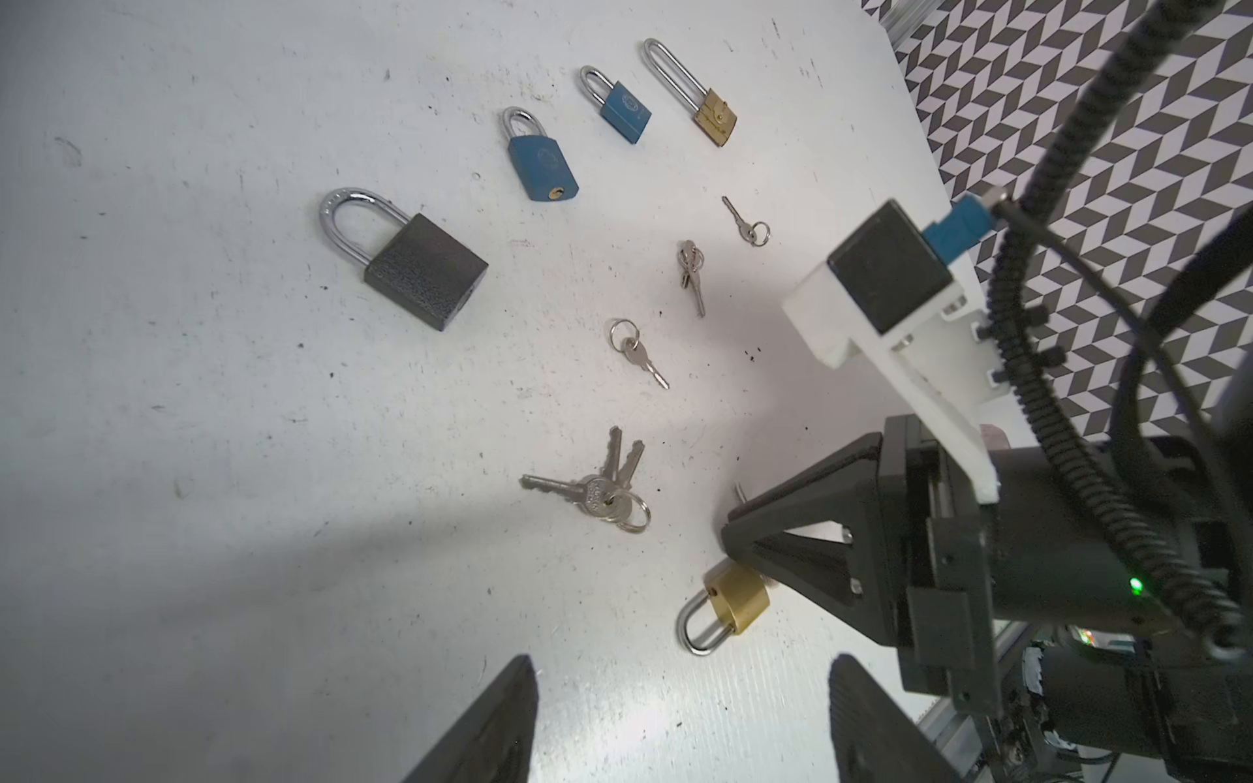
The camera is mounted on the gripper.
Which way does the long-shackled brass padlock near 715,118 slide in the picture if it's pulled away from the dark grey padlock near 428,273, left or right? right
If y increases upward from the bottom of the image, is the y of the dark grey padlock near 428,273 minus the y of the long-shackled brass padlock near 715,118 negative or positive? negative
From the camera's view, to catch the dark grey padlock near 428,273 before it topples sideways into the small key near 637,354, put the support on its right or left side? right
